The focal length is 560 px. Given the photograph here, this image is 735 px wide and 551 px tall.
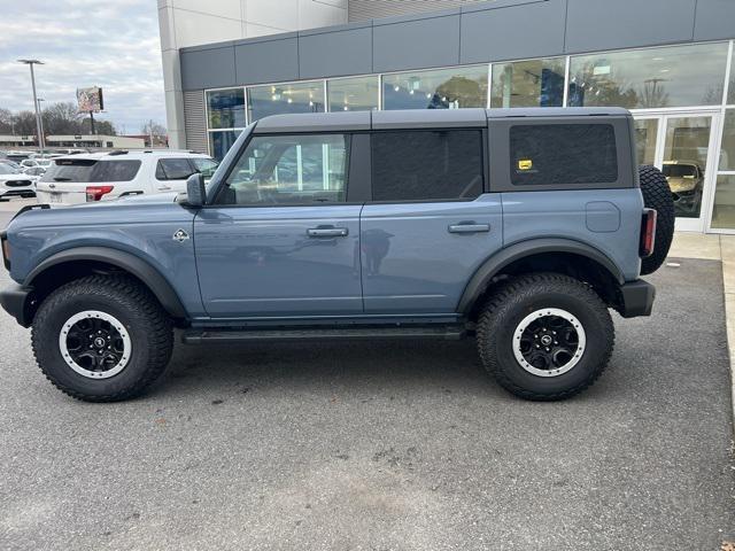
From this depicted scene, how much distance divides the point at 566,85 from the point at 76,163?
30.9 ft

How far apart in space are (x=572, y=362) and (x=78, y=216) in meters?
3.47

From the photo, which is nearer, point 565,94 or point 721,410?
point 721,410

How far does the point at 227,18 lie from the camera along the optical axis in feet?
56.6

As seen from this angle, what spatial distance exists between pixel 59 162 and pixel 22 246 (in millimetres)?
7182

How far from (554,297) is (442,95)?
1009 cm

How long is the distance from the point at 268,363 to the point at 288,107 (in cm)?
1181

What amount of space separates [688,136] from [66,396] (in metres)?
11.0

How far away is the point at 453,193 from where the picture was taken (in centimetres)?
378

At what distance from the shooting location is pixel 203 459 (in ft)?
10.5

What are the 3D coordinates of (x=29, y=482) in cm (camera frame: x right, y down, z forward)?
(-179, 109, 298)

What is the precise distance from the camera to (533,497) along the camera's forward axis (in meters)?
2.79

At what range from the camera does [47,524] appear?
264 centimetres

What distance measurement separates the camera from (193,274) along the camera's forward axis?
3793 millimetres

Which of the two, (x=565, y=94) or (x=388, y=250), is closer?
(x=388, y=250)

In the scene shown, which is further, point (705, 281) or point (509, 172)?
point (705, 281)

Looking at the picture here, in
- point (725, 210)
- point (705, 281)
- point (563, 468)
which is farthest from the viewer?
point (725, 210)

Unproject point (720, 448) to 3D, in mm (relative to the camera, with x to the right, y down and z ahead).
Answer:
(2021, 989, 3227)

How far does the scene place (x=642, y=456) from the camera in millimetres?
3154

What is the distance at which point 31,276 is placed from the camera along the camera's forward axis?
148 inches

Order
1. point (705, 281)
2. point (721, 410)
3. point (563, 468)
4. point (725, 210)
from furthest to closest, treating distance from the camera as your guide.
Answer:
point (725, 210) > point (705, 281) > point (721, 410) > point (563, 468)

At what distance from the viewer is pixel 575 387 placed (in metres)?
3.79

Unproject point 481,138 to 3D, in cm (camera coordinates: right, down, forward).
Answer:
(77, -92, 379)
